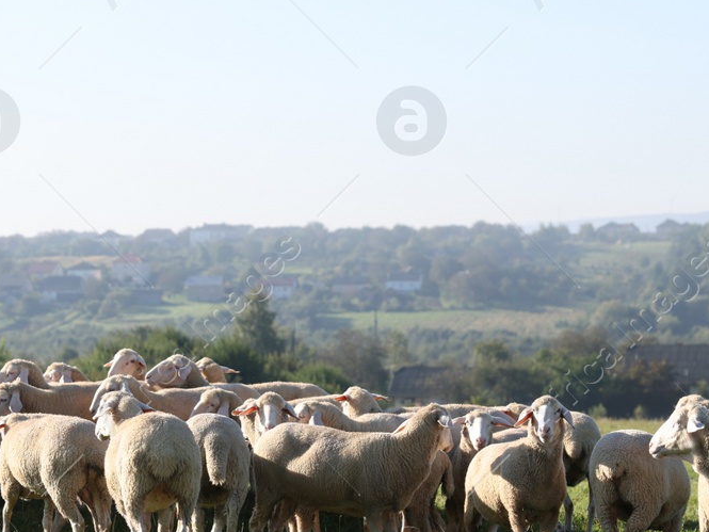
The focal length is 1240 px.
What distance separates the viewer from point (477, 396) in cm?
6958

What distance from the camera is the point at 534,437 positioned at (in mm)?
14754

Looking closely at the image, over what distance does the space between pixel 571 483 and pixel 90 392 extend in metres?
6.91

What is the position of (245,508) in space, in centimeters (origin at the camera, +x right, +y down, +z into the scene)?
(-151, 337, 1708)

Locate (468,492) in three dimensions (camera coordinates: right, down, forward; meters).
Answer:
(1.35, 2.73, 15.06)

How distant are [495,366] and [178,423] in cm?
6484

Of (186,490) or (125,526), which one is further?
(125,526)

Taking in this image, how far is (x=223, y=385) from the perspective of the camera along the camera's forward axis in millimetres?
17772

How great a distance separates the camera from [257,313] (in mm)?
73745

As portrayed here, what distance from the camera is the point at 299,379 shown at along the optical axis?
60138 millimetres

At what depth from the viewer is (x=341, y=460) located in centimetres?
1395

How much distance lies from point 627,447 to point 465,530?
277 cm

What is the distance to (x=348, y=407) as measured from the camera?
18010 millimetres

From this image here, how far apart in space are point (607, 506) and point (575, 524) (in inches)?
191

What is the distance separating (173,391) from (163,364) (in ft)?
8.16

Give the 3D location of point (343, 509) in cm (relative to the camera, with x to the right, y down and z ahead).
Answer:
(-13, 279, 1419)

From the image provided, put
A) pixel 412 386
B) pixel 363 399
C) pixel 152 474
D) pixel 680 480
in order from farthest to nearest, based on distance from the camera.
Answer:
pixel 412 386 > pixel 363 399 > pixel 680 480 > pixel 152 474

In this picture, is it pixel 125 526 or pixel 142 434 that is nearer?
pixel 142 434

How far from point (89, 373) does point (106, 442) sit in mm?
32168

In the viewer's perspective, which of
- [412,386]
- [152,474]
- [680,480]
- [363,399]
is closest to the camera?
[152,474]

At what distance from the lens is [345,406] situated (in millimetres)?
17788

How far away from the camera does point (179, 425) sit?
1251 centimetres

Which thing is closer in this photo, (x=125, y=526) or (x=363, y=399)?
(x=125, y=526)
